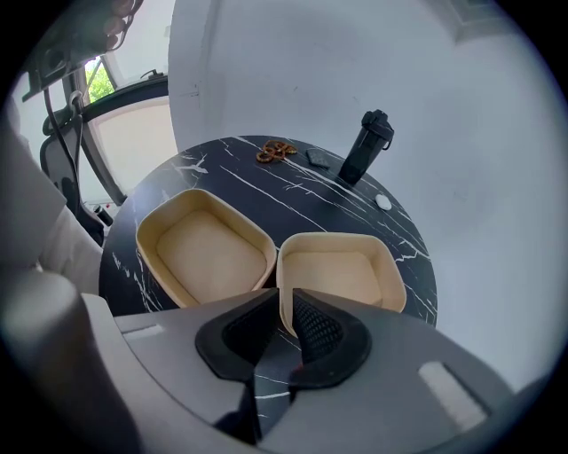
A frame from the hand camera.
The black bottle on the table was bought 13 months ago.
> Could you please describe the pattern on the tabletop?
The dark tabletop has thin white veins running across it, like marble.
> The small white disc at <382, 202> closer than the black bottle at <366, 144>?
no
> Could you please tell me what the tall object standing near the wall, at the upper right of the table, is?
A black bottle with a lid
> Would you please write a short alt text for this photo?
A wide-angle view from above a gripper shows two empty beige containers and a few small items on a round table beside a pale wall.
> At what distance from the camera does pixel <349, 121> appear? Tell me briefly.
Somewhere near 17.3 inches.
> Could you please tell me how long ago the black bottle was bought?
13 months ago
